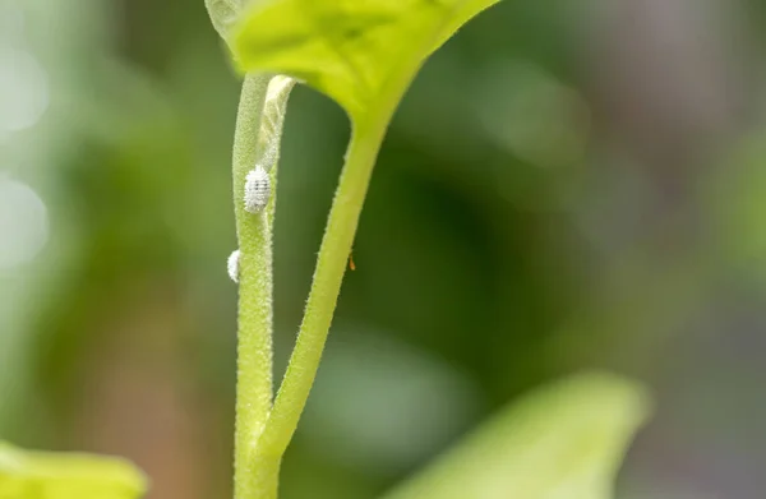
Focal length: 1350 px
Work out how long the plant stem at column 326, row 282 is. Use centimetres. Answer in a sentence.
I'd say 2.8cm.

